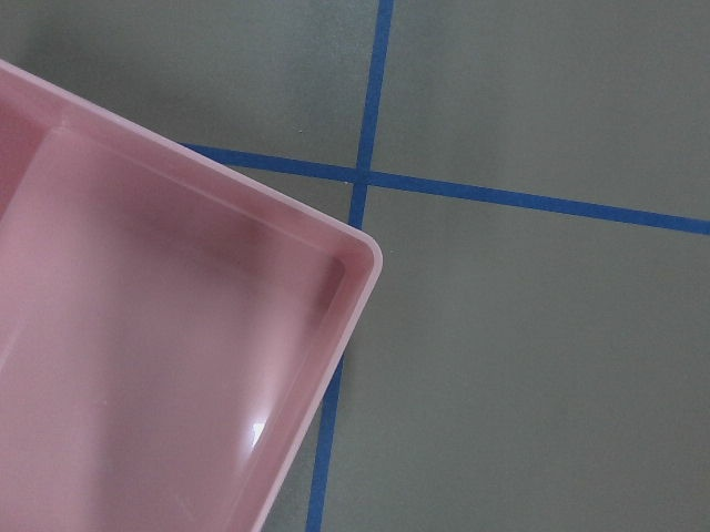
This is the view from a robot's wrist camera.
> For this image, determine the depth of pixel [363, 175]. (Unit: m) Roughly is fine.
0.36 m
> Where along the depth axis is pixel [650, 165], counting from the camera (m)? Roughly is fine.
0.37 m
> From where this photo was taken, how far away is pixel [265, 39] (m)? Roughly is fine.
0.36 m
